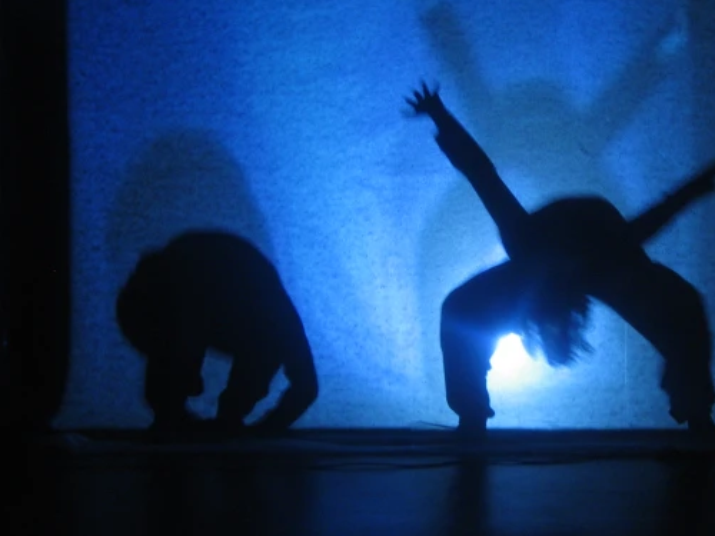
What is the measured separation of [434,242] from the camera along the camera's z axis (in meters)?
2.53

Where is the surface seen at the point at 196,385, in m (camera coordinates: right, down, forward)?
(-0.52, 0.38, 2.61)

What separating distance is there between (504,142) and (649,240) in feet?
1.83

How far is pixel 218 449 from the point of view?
2.49m

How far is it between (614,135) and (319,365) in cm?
119

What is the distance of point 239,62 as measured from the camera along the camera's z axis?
2.62 m

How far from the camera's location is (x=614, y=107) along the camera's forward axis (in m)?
2.48

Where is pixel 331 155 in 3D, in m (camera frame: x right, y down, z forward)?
(-0.08, -0.36, 2.58)

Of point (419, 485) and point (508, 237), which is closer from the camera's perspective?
point (419, 485)

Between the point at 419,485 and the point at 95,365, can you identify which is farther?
the point at 95,365

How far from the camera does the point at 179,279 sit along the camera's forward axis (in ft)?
8.69

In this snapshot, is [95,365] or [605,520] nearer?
[605,520]

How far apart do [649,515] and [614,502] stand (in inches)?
5.2

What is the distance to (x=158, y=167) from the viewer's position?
2649 millimetres

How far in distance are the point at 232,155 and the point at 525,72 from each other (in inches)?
38.6

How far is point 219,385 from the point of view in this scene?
8.57 ft

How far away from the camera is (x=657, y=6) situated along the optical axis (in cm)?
248

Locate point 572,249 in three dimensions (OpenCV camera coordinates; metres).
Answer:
(0.69, -0.06, 2.51)

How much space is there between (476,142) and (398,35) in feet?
1.41

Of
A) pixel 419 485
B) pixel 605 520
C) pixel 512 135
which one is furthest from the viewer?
pixel 512 135

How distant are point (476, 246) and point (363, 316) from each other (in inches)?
16.7

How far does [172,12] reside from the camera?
2638 millimetres

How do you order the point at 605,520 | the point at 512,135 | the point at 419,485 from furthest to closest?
the point at 512,135
the point at 419,485
the point at 605,520
